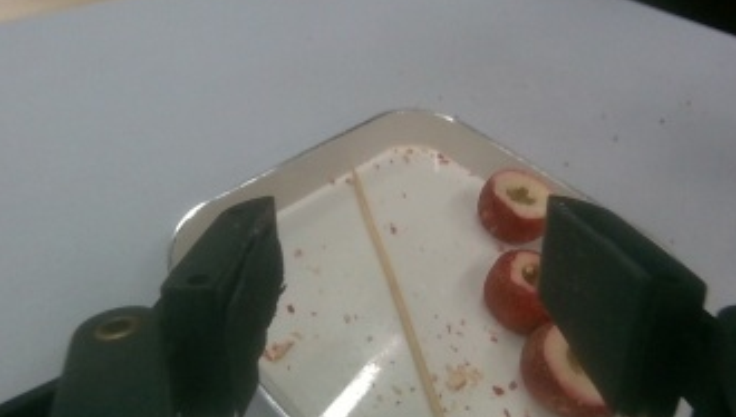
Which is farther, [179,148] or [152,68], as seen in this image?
[152,68]

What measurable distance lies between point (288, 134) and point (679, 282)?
0.200 m

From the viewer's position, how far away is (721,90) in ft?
1.089

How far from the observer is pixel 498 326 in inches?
6.81

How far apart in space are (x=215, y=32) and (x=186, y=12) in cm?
3.4

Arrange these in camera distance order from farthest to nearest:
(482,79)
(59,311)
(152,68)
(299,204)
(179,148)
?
(482,79) → (152,68) → (179,148) → (299,204) → (59,311)

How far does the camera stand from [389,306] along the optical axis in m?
0.174

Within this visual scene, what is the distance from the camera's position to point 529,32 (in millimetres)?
364

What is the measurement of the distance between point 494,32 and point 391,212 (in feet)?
0.708

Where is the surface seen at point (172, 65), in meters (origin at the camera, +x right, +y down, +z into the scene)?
(-0.112, -0.082, 0.275)

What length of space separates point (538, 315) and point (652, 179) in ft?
0.452

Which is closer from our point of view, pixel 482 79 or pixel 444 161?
pixel 444 161

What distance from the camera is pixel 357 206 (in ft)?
0.684

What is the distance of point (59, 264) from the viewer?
0.173m

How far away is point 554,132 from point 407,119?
0.304ft

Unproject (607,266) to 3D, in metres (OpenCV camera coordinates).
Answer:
(0.038, 0.009, 0.076)

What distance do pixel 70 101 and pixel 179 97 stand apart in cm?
5.2

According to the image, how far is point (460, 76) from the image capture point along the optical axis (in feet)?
0.999

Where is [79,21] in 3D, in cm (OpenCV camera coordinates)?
(-18.1, -11.7, 29.8)

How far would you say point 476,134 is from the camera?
9.04 inches

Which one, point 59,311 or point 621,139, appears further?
point 621,139

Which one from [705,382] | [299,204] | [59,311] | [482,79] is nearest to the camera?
[705,382]

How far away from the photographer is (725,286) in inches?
8.06
